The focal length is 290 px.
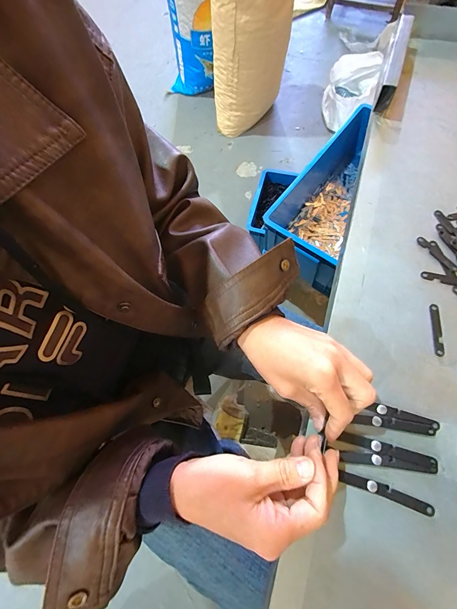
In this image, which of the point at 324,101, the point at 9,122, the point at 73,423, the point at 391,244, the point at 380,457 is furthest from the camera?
the point at 324,101

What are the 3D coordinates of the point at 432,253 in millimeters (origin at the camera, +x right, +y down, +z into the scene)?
(228, -59, 315)

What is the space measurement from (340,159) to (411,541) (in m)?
1.185

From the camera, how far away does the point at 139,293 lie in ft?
0.764

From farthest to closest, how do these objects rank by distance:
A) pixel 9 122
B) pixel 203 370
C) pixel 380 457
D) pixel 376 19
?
pixel 376 19 → pixel 203 370 → pixel 380 457 → pixel 9 122

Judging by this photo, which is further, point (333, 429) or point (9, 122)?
point (333, 429)

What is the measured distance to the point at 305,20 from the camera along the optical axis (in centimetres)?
189.4

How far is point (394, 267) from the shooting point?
31.4 centimetres

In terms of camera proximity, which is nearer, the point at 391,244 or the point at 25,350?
the point at 25,350

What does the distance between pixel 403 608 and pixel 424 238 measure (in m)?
0.326

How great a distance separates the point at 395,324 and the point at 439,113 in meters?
0.335

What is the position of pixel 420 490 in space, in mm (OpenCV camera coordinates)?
(158, 151, 247)

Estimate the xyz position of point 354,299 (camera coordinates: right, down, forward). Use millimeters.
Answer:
(135, -8, 308)

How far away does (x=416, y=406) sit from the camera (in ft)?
0.875

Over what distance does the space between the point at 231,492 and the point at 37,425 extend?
135 millimetres

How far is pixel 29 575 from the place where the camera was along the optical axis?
0.779 feet

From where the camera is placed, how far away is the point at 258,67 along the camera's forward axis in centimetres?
119.5

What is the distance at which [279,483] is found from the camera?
219 mm

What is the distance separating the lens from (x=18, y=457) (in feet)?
0.638

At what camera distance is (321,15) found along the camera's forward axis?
6.179 feet

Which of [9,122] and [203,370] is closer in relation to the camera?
[9,122]

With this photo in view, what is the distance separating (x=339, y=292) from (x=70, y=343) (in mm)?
258

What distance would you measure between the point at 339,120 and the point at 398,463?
1654 millimetres
